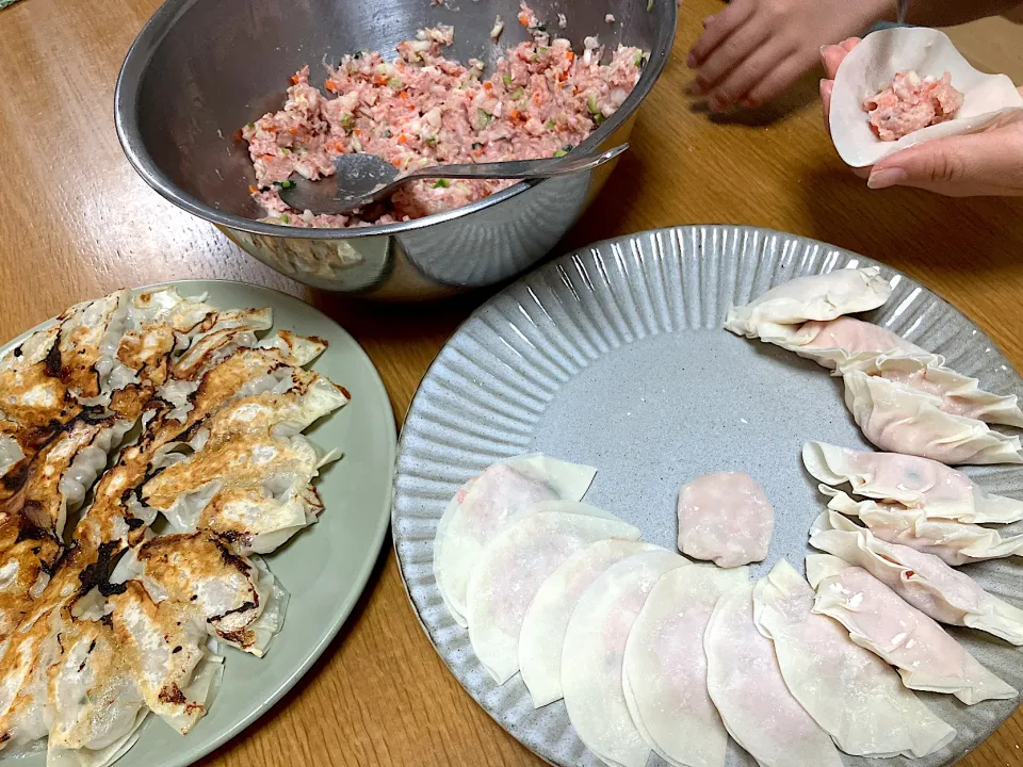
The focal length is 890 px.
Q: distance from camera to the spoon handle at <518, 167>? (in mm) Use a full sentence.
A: The camera sees the spoon handle at <518, 167> at a depth of 403 mm.
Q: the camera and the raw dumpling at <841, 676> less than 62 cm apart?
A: Yes
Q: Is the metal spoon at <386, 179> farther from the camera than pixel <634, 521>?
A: Yes
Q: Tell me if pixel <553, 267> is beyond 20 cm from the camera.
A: Yes
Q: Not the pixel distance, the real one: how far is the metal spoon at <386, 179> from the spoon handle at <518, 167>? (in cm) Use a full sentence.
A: The actual distance between the metal spoon at <386, 179> and the spoon handle at <518, 167> is close to 12.0 cm.
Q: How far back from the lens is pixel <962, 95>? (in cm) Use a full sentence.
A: From the viewpoint of this photo, pixel <962, 95> is 46.4 cm away.
